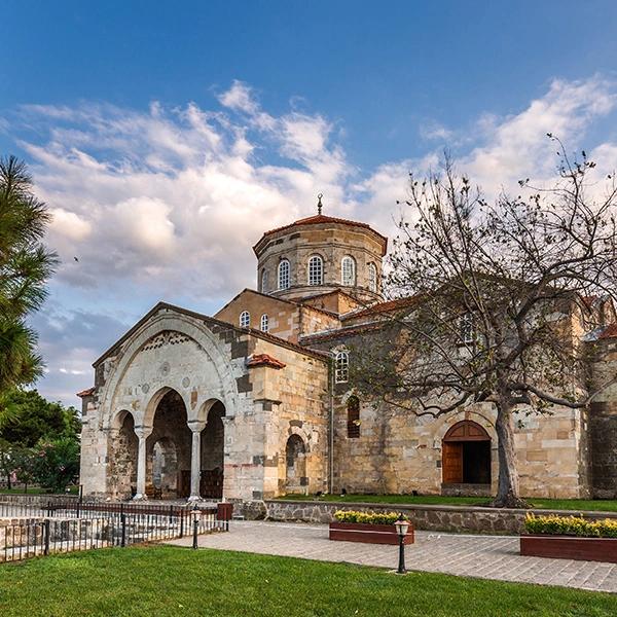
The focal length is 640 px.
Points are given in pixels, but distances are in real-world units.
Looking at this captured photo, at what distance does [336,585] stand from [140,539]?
699cm

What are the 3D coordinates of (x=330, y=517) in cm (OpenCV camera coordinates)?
(67, 635, 1936)

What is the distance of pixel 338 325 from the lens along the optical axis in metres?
29.2

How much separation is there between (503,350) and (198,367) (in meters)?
11.5

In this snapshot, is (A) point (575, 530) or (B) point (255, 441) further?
(B) point (255, 441)

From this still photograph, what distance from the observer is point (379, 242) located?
33.6m

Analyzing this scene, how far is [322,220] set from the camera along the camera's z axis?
32219 millimetres

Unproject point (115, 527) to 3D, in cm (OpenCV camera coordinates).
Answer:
(-496, 562, 1642)

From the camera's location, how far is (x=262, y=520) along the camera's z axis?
832 inches

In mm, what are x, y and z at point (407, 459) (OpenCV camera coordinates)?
(3696, 5611, 23766)

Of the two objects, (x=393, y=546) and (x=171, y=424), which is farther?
(x=171, y=424)

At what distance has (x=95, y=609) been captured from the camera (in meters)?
8.29

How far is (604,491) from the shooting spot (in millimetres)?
21359

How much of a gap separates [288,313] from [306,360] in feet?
12.2

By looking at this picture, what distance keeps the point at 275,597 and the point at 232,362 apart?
1509 cm

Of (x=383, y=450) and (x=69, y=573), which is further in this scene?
(x=383, y=450)

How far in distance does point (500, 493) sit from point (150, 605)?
38.4 ft

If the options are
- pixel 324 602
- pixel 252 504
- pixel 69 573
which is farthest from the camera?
pixel 252 504

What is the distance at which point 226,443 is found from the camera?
2303 cm

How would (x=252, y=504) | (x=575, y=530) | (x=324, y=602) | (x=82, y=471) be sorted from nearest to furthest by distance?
(x=324, y=602)
(x=575, y=530)
(x=252, y=504)
(x=82, y=471)

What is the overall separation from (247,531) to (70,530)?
4780mm

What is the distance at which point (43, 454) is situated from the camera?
33.7 metres

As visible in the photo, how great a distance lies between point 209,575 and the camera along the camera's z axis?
10.4m
